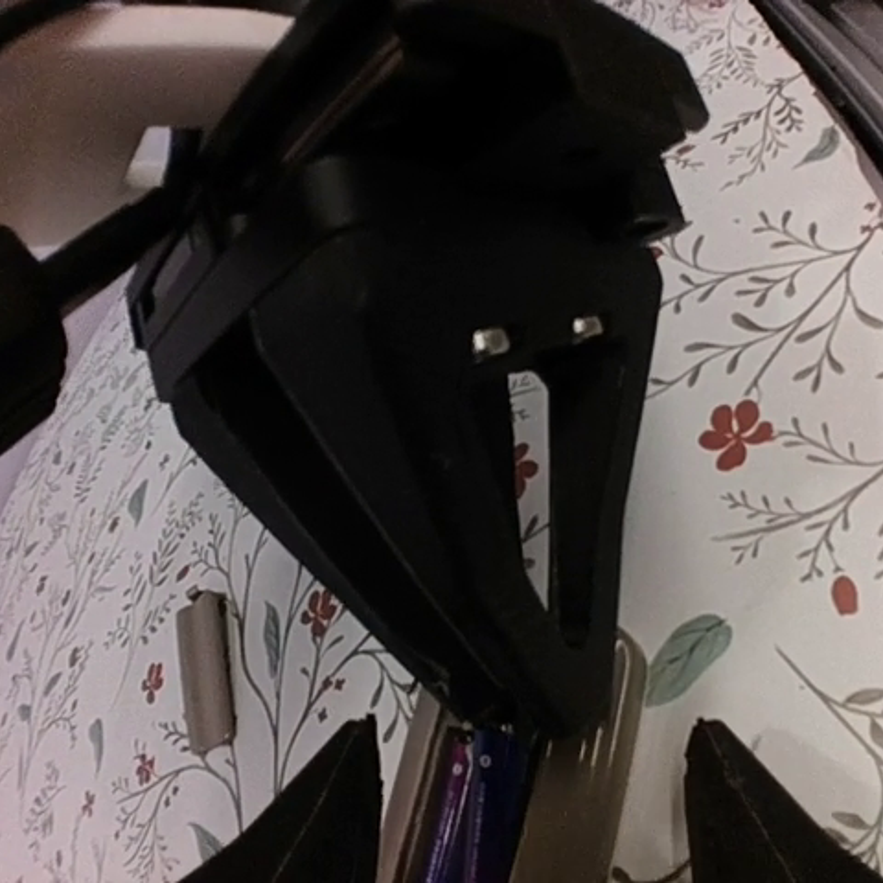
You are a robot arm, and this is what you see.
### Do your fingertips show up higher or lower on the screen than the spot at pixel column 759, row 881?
Higher.

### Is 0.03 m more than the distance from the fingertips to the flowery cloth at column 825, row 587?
No.

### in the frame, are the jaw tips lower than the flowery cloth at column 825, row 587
Yes.

